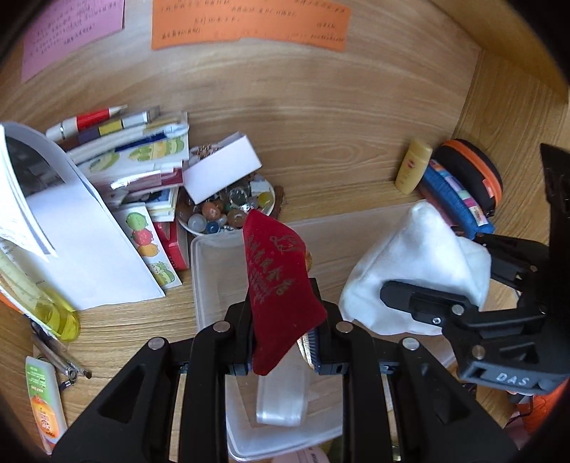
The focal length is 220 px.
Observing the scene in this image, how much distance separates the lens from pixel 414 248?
9.6 cm

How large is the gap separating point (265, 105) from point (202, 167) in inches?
4.30

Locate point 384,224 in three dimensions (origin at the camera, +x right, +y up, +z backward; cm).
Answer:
(10.7, 0.6, -22.0)

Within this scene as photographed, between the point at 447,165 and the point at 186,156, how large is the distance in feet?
1.40

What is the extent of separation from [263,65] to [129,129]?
0.15 meters

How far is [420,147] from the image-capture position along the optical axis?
0.970 feet

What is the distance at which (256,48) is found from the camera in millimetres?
165

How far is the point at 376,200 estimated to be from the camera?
1.119ft

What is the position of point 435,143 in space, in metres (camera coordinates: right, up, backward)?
(0.311, 0.181, -0.350)

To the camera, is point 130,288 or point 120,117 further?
point 130,288

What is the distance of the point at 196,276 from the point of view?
0.470ft

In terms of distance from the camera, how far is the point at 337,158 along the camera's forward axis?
1.024 ft

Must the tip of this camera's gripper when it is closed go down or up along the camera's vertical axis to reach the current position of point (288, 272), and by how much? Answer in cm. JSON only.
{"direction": "up", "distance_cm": 1.9}

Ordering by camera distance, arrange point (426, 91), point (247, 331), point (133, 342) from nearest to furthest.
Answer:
point (247, 331) < point (133, 342) < point (426, 91)

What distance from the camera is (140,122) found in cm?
13.9

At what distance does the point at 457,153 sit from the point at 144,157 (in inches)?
18.03

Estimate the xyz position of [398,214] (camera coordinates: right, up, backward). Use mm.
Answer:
(124, 17, -218)

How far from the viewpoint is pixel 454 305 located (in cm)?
8.2

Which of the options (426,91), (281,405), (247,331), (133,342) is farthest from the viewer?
(426,91)

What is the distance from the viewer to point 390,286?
0.11 m

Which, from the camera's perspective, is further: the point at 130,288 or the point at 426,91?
the point at 426,91

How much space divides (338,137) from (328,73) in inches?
3.81

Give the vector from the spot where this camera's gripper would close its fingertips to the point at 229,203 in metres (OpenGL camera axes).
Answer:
(-0.054, 0.061, -0.076)

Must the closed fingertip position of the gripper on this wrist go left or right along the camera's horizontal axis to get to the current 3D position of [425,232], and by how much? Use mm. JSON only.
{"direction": "right", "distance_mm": 67}

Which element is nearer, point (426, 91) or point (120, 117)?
point (120, 117)

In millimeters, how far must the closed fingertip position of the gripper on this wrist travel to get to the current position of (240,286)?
101

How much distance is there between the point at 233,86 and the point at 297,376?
0.860 ft
